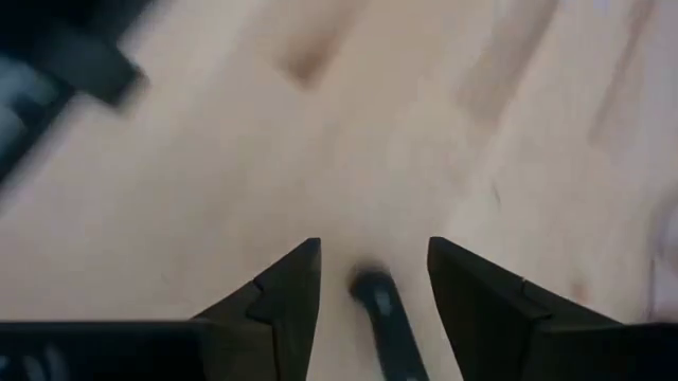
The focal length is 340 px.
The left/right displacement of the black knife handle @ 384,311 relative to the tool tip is 0.8 centimetres right.
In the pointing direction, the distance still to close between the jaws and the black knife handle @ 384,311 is 2.6 centimetres.
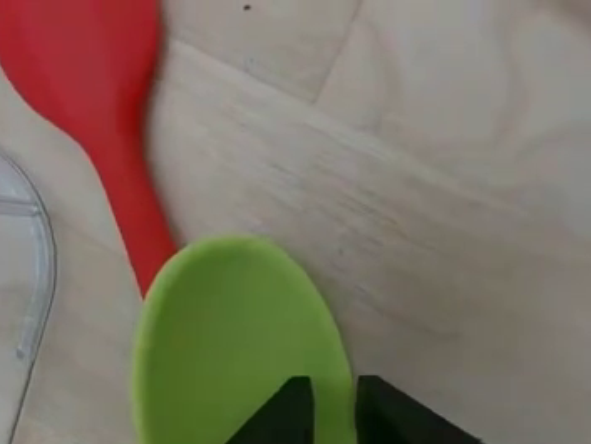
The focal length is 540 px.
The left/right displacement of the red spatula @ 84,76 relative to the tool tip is 5.5 centimetres left.
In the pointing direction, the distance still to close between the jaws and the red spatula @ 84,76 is 3.8 centimetres.
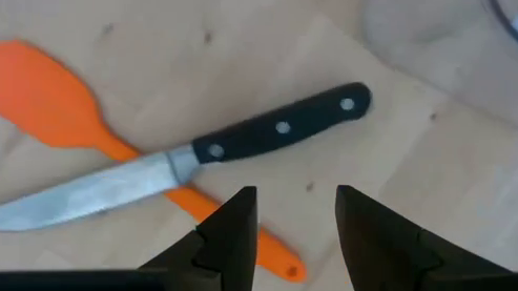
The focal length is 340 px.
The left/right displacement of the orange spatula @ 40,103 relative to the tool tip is 12.3 centimetres left.
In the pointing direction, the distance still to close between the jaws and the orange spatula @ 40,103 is 7.0 centimetres.
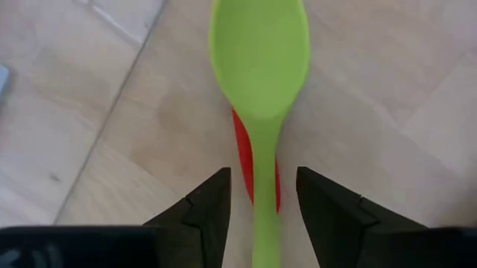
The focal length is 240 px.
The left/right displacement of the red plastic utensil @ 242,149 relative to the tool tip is 0.9 centimetres left.
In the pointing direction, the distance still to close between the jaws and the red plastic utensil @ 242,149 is 1.1 centimetres.
